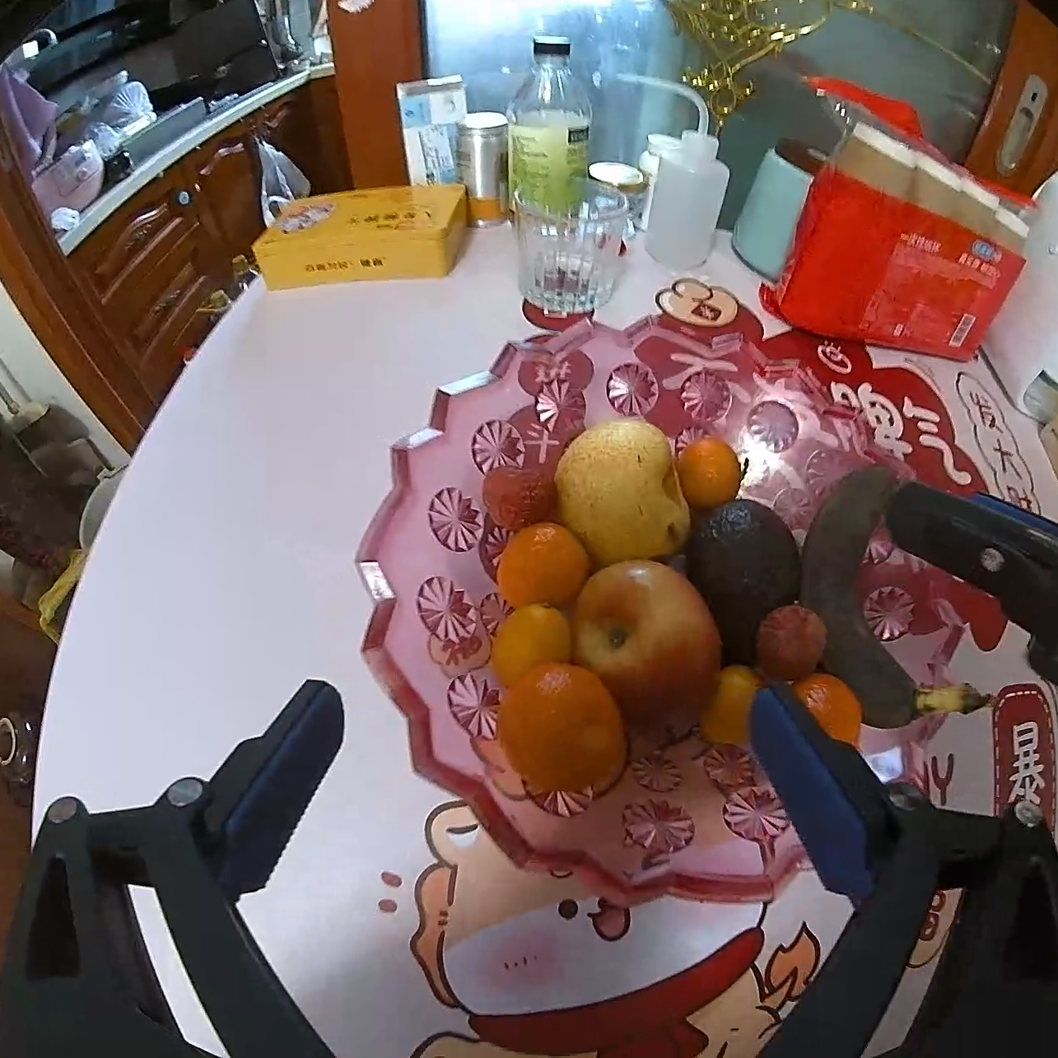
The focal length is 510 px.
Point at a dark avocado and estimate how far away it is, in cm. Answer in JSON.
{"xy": [742, 557], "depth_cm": 21.1}
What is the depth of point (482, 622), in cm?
21.7
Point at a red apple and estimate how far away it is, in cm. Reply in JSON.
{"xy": [646, 632], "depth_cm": 18.2}
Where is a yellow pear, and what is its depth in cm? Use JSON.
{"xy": [618, 491], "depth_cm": 20.9}
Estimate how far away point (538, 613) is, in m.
0.195
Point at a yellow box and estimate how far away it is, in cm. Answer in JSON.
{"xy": [367, 235], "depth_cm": 34.0}
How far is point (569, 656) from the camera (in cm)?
19.6
